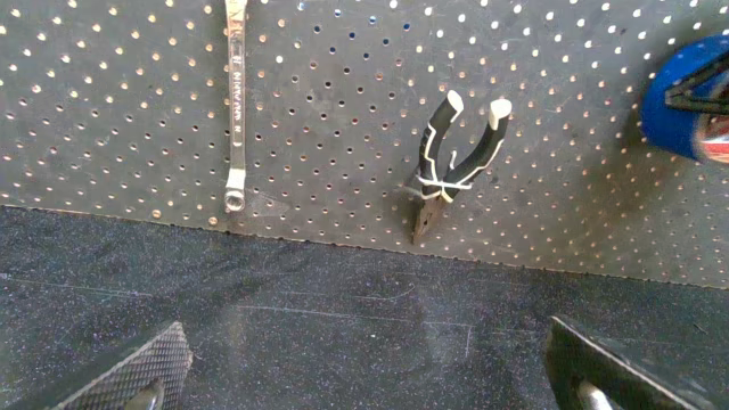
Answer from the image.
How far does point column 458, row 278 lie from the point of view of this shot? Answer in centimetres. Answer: Depth: 36.4 centimetres.
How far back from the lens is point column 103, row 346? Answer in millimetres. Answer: 238 millimetres, roughly.
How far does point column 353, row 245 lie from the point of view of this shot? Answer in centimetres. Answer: Somewhere near 37.7 centimetres.
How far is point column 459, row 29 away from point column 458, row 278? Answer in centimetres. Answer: Looks like 22.5 centimetres.
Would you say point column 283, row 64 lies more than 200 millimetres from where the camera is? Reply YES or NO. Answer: YES.
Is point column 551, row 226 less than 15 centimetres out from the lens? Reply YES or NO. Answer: NO.
